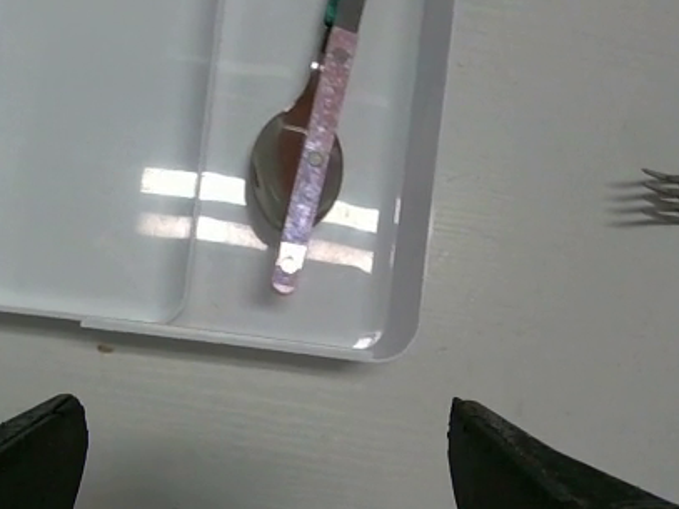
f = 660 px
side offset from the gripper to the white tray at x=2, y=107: Left 0.120 m
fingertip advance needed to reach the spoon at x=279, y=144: 0.162 m
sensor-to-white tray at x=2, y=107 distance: 0.282 m
